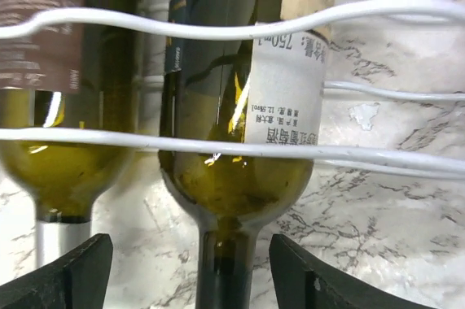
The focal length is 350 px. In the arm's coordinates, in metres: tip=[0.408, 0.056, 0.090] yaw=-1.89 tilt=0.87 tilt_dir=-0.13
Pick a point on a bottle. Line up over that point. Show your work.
Bottle: pixel (242, 97)
Where the gripper would land: (200, 237)
Gap right in the picture ≈ 0.022 m
Gap up in the picture ≈ 0.057 m
Picture right, in the arm's axes = (cos(yaw), sin(yaw)) = (cos(-1.89), sin(-1.89)) = (-0.314, -0.949)
Picture up, in the arm's axes = (-sin(yaw), cos(yaw)) = (0.949, -0.314)
Move = gap right × picture right + gap up × picture up = 0.022 × (-0.314, -0.949) + 0.057 × (0.949, -0.314) = (0.047, -0.039) m
Goal = tip + move = (0.408, 0.056) + (0.047, -0.039) = (0.455, 0.017) m
Length of the move = √(0.047² + (-0.039)²) = 0.061 m
Lined up before moving (within 0.02 m)? 0.061 ≥ 0.02, so no
